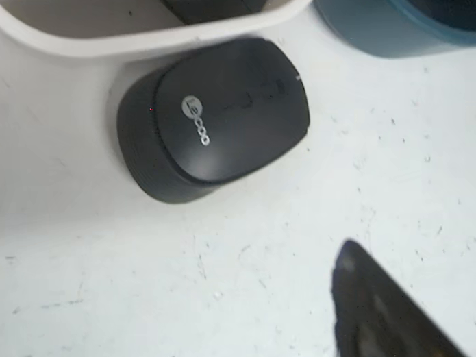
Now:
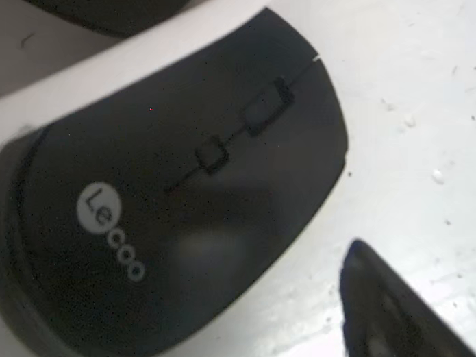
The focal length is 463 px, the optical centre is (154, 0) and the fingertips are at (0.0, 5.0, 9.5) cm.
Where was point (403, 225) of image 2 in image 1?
[333, 184]
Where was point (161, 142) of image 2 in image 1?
[222, 87]
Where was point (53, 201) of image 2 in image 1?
[172, 96]
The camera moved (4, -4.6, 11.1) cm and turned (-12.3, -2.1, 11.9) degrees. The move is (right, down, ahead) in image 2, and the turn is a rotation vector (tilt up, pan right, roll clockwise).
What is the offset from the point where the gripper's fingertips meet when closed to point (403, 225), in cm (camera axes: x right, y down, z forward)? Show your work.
Same point in image 1: (333, 184)
Lens distortion: small
With the camera's turn undone = (333, 184) rotated by (12.3, 2.1, -11.9) degrees = (366, 39)
Disparity in y = 39 - 225 = -186 px
Pixels from centre = 39 - 0 = 39 px
Depth = (focal length * move down - pixels from centre * move ahead) / disparity = (463 * (-4.6) - 39 * 11.1) / (-186) = (-2129.8 - 432.9) / (-186) = -2562.7 / (-186) = 13.8 cm
Right of the camera: about 7.4 cm
Down from the camera: about 6.3 cm
From the fingertips = (right, down, depth) - fingertips = (7.4, 6.3, 13.8) - (0.0, 5.0, 9.5) = (7.4, 1.3, 4.3) cm
Between the fingers? no
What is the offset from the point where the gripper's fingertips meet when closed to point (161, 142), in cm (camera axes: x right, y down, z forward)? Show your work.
Same point in image 1: (222, 87)
Lens distortion: small
With the camera's turn undone = (222, 87) rotated by (12.3, 2.1, -11.9) degrees = (244, -30)
Disparity in y = -30 - 142 = -172 px
Pixels from centre = -30 - 0 = -30 px
Depth = (focal length * move down - pixels from centre * move ahead) / disparity = (463 * (-4.6) - (-30) * 11.1) / (-172) = (-2129.8 - (-333)) / (-172) = -1796.8 / (-172) = 10.4 cm
Right of the camera: about 0.2 cm
Down from the camera: about 3.0 cm
From the fingertips = (right, down, depth) - fingertips = (0.2, 3.0, 10.4) - (0.0, 5.0, 9.5) = (0.2, -2.0, 0.9) cm
Between the fingers? no
